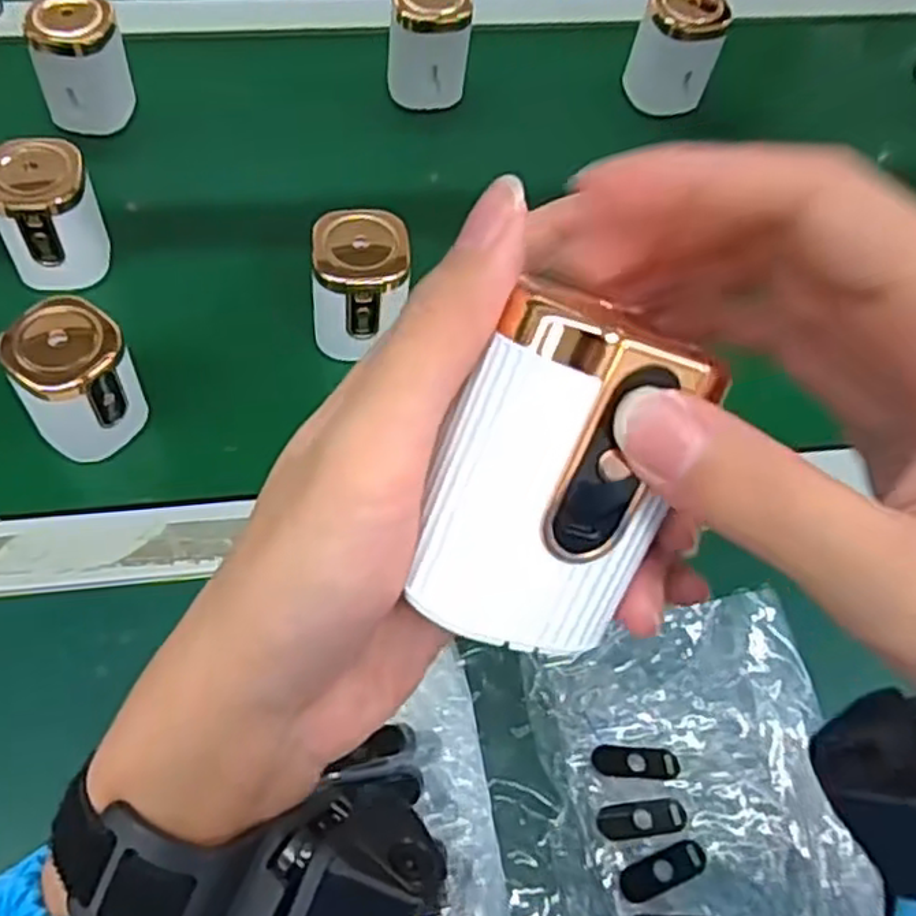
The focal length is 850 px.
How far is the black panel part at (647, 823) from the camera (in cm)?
38.2
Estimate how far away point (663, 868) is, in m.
0.362
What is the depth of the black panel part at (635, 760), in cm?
39.4
